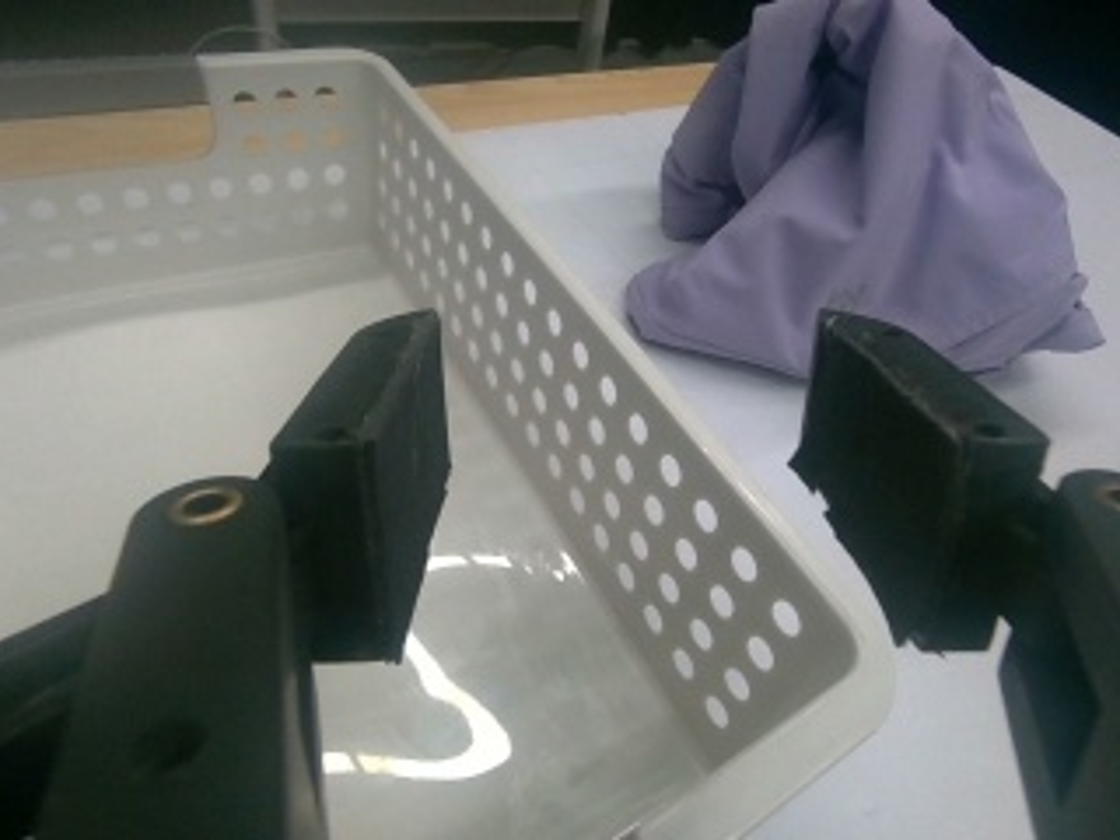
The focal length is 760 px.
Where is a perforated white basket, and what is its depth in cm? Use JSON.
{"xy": [99, 316], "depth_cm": 28.9}
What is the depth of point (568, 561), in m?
0.248
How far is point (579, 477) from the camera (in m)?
0.233
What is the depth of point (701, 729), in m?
0.207
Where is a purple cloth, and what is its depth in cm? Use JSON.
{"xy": [859, 180], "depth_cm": 29.3}
